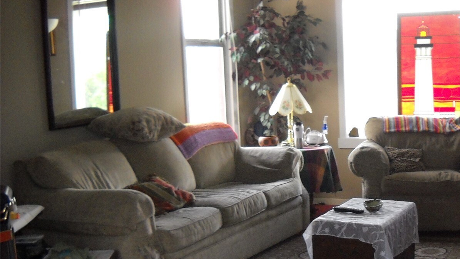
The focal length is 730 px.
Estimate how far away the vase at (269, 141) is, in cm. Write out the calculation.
Edge pixels: (257, 141), (279, 141)
Physical size ~ 17.2 cm
Apparent size = 279 - 257 = 22 px
Distance from the camera = focal length * physical size / apparent size = 730 * 17.2 / 22 = 570.7 cm
